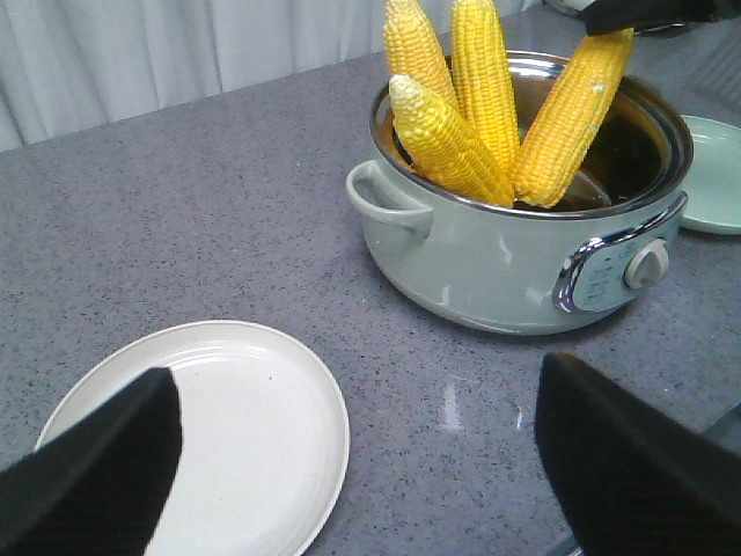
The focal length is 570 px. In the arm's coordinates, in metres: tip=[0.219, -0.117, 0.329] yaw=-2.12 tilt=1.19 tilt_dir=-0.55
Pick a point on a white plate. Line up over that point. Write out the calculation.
White plate: pixel (263, 414)
Spot straight below the gripper: below the picture
Offset right in the picture ~ -0.061 m
Offset up in the picture ~ 0.144 m
Picture right, in the arm's axes = (cos(yaw), sin(yaw)) = (cos(-2.12), sin(-2.12)) = (-0.522, -0.853)
Picture up, in the arm's axes = (-sin(yaw), cos(yaw)) = (0.853, -0.522)
Move = offset right * picture right + offset up * picture up = -0.061 * (-0.522, -0.853) + 0.144 * (0.853, -0.522) = (0.155, -0.023) m
Goal = tip + move = (0.219, -0.117) + (0.155, -0.023) = (0.374, -0.140) m
Length of the move = sqrt(0.155**2 + (-0.023)**2) = 0.157 m
Lined up before moving (within 0.02 m)? 0.157 >= 0.02, so no
